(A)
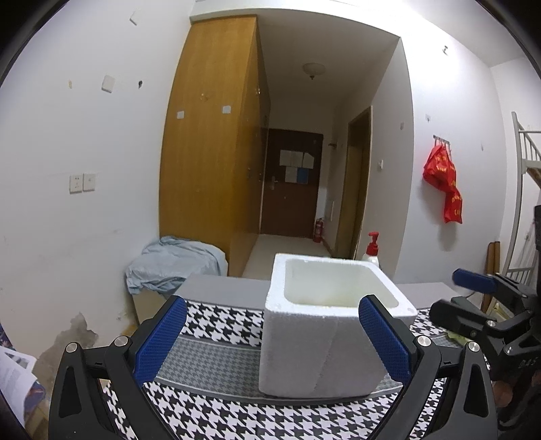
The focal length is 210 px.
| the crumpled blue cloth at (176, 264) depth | 1.17 m. |
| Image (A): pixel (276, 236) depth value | 3.99 m. |
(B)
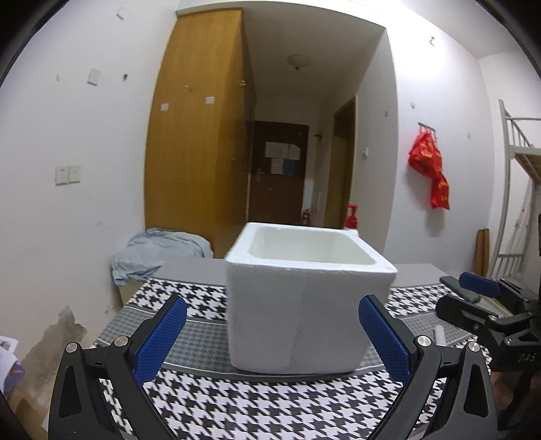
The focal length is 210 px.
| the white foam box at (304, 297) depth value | 0.19 m. |
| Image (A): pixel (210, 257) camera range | 1.34 m. |
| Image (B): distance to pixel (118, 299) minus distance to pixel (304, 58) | -0.74 m. |
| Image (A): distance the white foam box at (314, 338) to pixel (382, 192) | 1.85 m. |
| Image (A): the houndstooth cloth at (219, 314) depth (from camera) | 0.42 m. |
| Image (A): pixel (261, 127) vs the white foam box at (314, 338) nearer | The white foam box at (314, 338). |
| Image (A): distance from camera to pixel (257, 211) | 3.35 m. |
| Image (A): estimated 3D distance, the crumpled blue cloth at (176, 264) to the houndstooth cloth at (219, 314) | 0.88 m. |
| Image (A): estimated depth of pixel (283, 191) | 3.88 m. |
